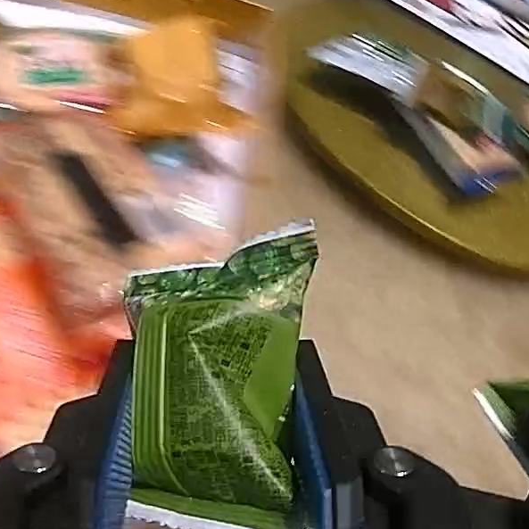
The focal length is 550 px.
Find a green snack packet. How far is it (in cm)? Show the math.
Pixel: (219, 330)
Edge pixels: (134, 372), (293, 383)
Span in the image = √((293 − 134)² + (383 − 372)²) = 159 px
Real span ≈ 3.0 cm
Depth = focal length × real span / span in the image = 550 × 3.0 / 159 = 10.4 cm
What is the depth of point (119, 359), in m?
0.105
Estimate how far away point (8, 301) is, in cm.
18.4
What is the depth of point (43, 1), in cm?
33.8
